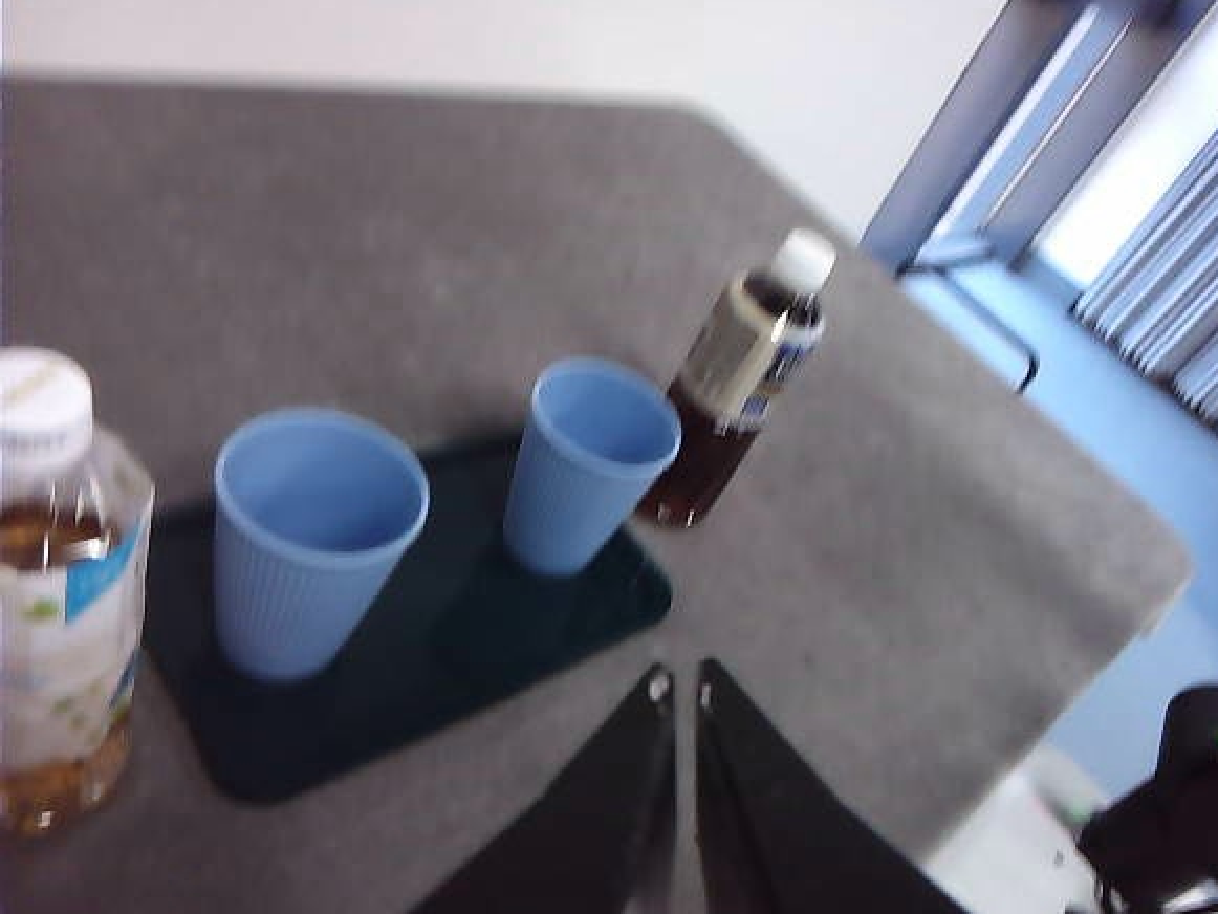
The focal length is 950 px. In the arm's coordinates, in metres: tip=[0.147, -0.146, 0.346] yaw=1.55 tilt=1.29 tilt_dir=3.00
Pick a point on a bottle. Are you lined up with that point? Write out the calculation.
Bottle: at (766, 323)
Spot straight below the gripper: below the image
Error right in the image ≈ 0.099 m
Error up in the image ≈ 0.379 m
Image right, in the arm's axes = (cos(yaw), sin(yaw)) = (cos(1.55), sin(1.55)) = (0.021, 1.000)
Image up, in the arm's axes = (-sin(yaw), cos(yaw)) = (-1.000, 0.021)
Move = error right × image right + error up × image up = 0.099 × (0.021, 1.000) + 0.379 × (-1.000, 0.021) = (-0.377, 0.107) m
New position = tip + move = (0.147, -0.146) + (-0.377, 0.107) = (-0.230, -0.039) m
Distance to move = √((-0.377)² + 0.107²) = 0.392 m
Lined up (within 0.02 m)? 0.392 ≥ 0.02, so no
